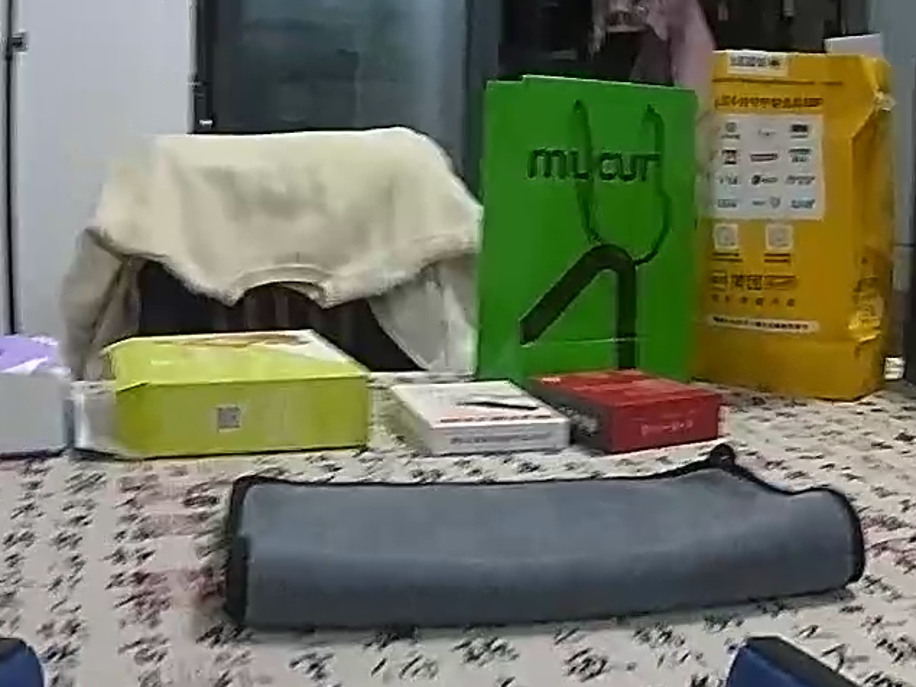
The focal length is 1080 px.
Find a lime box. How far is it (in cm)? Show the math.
Pixel: (237, 396)
Endpoints: (112, 398), (369, 392)
Size in pixels = √((369 - 112)² + (398 - 392)²) = 257 px
Real size ≈ 17.4 cm
Depth = focal length · real size / size in pixels = 1080 · 17.4 / 257 = 73.1 cm
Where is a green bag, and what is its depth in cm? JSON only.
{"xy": [591, 230], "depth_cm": 88.6}
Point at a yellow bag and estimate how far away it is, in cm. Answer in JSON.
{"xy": [801, 230], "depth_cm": 90.5}
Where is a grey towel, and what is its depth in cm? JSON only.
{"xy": [541, 554], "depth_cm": 46.1}
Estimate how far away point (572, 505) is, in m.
0.551
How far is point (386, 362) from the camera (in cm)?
177.5
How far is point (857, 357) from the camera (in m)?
0.910
